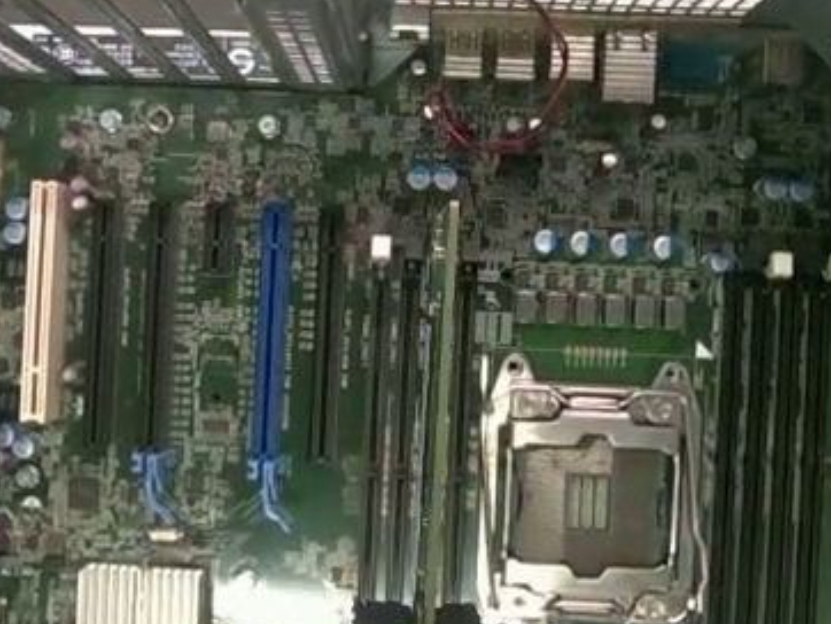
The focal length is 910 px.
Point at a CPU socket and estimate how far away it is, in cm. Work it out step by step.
Pixel: (588, 537)
Opposite edges: (589, 620), (597, 386)
Span in the image = √((597 - 589)² + (620 - 386)²) = 234 px
Actual span ≈ 8.3 cm
Distance = focal length × actual span / span in the image = 910 × 8.3 / 234 = 32.3 cm
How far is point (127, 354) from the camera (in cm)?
32.9
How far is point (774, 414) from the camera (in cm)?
31.8
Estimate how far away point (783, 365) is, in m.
0.317
